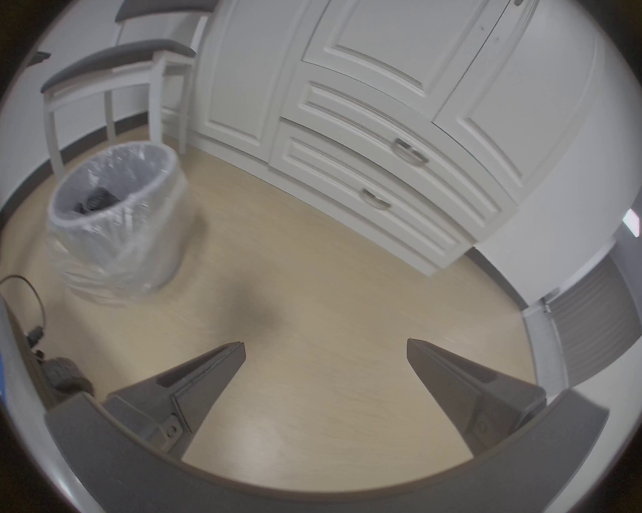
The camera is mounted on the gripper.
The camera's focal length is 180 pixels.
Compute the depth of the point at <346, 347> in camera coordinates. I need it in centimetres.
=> It's 39.1 cm away.
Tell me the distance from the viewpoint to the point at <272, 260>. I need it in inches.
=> It's about 18.1 in away.
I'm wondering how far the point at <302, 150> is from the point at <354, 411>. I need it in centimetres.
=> It's about 73.1 cm.
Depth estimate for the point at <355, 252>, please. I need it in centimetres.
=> The depth is 61.0 cm.
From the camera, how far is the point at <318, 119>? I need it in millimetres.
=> Looks like 434 mm.
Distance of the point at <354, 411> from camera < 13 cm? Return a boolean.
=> False
